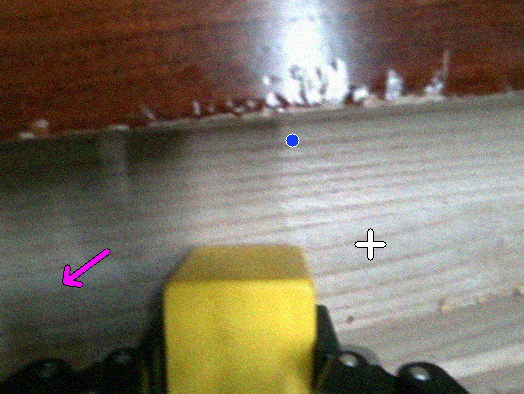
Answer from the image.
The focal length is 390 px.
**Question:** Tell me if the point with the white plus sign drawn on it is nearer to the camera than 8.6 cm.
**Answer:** No

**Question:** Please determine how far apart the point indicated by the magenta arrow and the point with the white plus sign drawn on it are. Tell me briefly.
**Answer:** The distance is about 13 cm.

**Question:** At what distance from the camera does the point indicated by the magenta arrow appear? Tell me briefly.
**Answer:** 16 cm or so.

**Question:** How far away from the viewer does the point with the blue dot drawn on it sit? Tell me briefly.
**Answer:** The depth is 17 cm.

